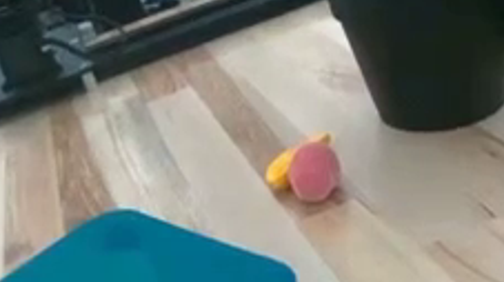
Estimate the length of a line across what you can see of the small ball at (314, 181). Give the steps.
Physical size ≈ 3.6 cm
Endpoints: (314, 143), (314, 203)
Apparent size = 203 − 143 = 60 px
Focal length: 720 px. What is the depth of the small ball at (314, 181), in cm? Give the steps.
Depth = focal length × physical size ÷ apparent size = 720 × 3.6 ÷ 60 = 43.2 cm
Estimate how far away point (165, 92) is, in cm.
65.5
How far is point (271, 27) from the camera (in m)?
0.72
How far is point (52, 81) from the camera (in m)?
0.72
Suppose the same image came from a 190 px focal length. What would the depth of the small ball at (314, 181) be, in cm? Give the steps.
Depth = focal length × physical size ÷ apparent size = 190 × 3.6 ÷ 60 = 11.4 cm
